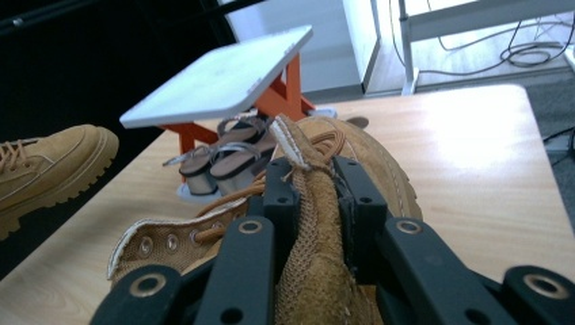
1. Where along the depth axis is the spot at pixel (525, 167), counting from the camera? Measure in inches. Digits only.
13.4
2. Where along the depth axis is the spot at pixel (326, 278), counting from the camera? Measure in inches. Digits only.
2.8
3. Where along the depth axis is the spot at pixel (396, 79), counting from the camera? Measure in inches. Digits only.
73.7
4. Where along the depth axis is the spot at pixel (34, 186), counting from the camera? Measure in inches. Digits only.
18.3
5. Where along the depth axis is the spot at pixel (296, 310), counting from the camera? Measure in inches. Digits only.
2.6
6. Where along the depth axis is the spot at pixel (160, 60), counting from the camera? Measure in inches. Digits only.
59.3
